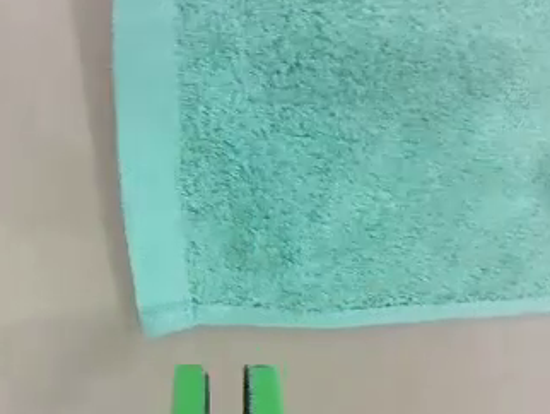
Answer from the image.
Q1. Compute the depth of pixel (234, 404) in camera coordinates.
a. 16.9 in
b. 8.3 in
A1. b

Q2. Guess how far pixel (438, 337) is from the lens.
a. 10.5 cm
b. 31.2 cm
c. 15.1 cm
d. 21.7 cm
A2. d

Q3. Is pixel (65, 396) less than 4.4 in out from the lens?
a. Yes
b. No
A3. b

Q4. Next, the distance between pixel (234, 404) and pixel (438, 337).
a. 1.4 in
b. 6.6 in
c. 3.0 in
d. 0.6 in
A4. c

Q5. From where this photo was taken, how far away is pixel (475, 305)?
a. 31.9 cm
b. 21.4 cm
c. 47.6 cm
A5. b

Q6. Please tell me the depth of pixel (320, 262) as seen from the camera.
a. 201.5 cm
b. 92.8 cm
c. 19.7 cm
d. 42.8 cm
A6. c

